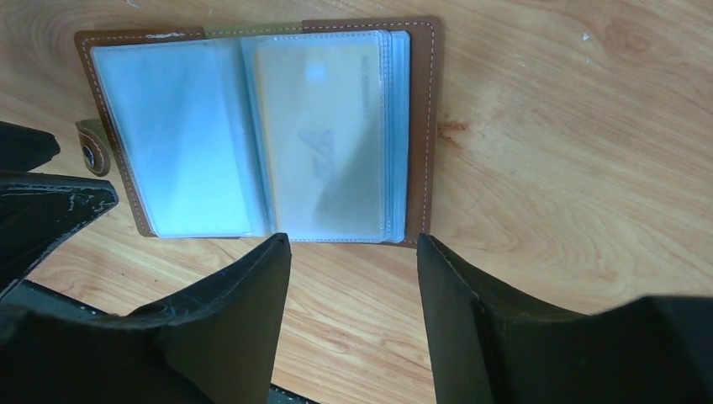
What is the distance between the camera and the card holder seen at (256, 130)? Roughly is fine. 0.16 m.
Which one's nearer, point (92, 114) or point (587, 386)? Point (587, 386).
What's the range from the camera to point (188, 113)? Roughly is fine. 0.16 m.
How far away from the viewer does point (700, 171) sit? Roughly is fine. 0.15 m.
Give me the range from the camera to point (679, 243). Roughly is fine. 0.16 m.
